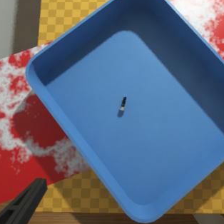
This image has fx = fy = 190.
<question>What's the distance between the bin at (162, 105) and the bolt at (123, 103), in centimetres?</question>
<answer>6.6</answer>
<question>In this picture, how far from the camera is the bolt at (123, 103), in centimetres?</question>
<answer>32.5</answer>
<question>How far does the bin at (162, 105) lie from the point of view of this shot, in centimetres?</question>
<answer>32.3</answer>
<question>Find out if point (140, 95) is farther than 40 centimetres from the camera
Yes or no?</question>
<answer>No</answer>
